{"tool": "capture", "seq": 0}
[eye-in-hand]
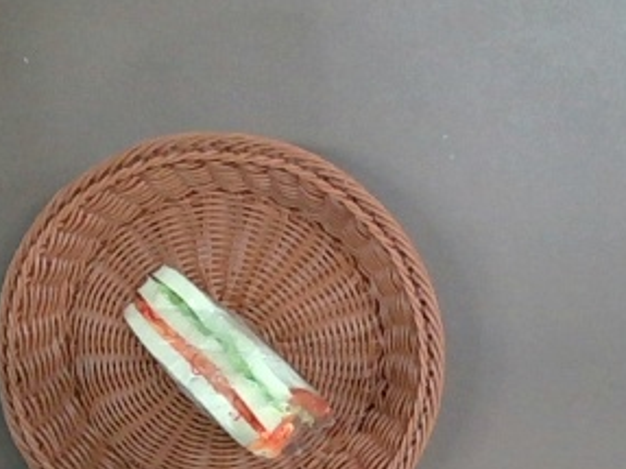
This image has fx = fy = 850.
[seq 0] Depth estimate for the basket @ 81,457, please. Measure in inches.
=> Approximately 22.5 inches.
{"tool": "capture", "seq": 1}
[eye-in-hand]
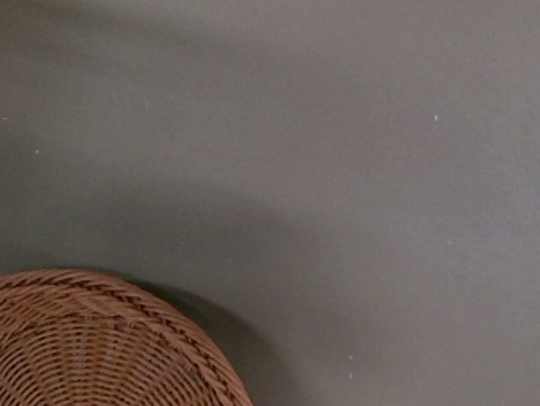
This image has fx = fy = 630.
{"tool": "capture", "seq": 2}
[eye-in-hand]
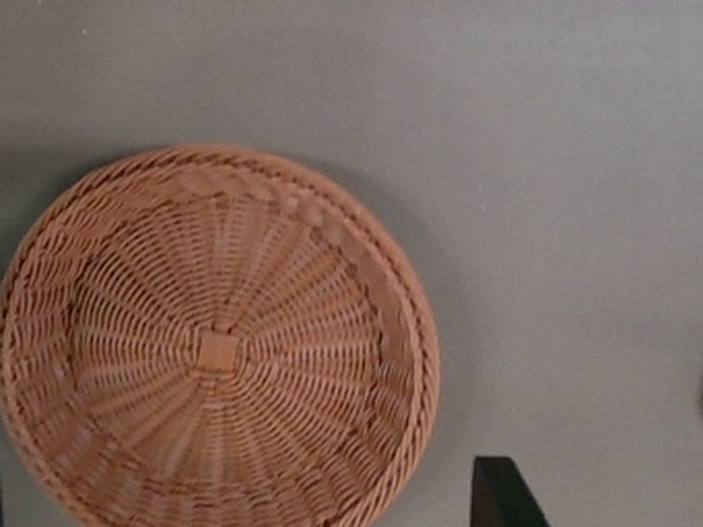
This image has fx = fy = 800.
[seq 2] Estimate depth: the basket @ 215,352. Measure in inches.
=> Approximately 21.9 inches.
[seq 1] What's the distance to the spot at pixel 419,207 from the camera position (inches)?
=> Approximately 17.3 inches.
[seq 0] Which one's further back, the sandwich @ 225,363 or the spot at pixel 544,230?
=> The spot at pixel 544,230.
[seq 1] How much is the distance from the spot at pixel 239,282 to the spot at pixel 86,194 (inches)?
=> Approximately 5.3 inches.
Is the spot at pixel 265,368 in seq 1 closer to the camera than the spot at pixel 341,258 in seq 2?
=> Yes.
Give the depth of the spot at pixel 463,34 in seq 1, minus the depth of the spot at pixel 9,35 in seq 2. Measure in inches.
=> -3.4 inches.
